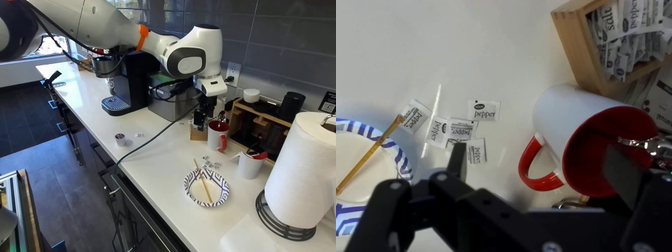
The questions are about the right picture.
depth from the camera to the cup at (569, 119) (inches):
9.2
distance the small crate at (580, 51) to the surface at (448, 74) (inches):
5.5
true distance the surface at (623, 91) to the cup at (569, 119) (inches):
5.5
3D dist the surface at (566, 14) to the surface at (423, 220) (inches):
8.7
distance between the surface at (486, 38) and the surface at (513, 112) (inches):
3.7
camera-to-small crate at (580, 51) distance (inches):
10.3
